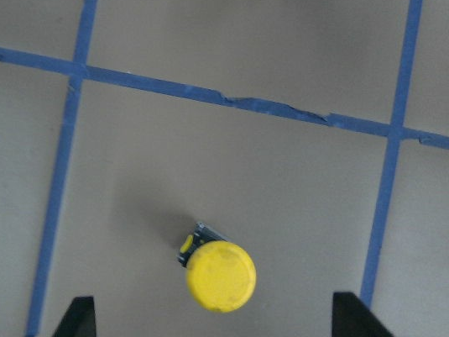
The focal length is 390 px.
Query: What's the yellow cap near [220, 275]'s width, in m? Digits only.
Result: 0.038
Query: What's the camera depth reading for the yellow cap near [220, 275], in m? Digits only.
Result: 0.216
